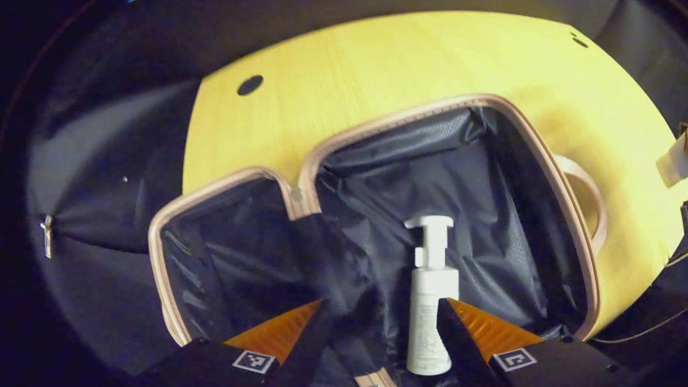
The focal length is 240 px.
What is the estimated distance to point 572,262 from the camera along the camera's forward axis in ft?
0.484

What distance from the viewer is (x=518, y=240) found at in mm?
209

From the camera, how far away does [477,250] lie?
223 mm

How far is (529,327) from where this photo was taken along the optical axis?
0.577 feet

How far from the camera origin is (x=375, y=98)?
1.055 feet

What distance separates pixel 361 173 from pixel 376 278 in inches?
4.94

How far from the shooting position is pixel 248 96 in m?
0.379

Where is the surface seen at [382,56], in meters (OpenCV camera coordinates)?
(0.053, -0.262, 0.342)

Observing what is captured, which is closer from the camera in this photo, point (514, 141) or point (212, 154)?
point (514, 141)

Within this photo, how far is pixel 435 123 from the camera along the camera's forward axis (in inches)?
8.58

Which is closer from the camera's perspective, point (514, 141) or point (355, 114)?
point (514, 141)

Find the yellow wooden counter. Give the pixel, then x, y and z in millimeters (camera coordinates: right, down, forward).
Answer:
[391, 68], at (66, -228, 332)

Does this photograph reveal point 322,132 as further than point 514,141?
Yes

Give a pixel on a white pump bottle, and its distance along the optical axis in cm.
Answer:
[430, 298], 19.0 cm

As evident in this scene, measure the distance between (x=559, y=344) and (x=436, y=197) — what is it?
0.210m

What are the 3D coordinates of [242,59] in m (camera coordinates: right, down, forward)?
(-0.235, -0.323, 0.407)

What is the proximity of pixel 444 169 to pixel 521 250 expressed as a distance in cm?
13.9

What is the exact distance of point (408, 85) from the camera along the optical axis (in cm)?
31.7

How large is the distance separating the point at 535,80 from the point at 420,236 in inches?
14.96
